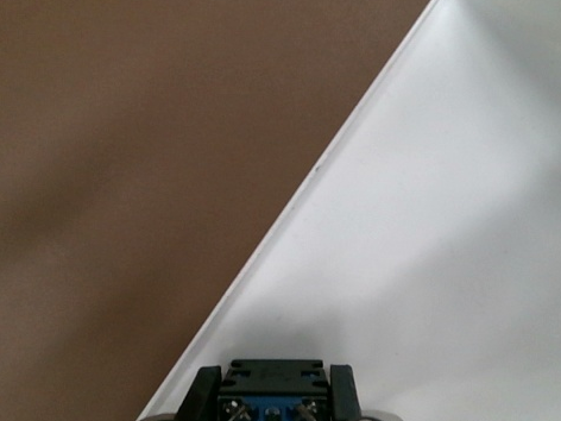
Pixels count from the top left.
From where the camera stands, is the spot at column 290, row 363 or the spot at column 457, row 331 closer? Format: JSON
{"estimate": "spot at column 290, row 363"}

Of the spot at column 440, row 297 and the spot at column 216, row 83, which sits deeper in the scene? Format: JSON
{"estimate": "spot at column 216, row 83"}

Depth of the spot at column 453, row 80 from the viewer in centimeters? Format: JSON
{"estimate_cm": 16.9}

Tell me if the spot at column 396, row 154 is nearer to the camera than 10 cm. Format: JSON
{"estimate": false}

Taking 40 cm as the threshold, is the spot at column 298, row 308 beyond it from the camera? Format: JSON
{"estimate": false}

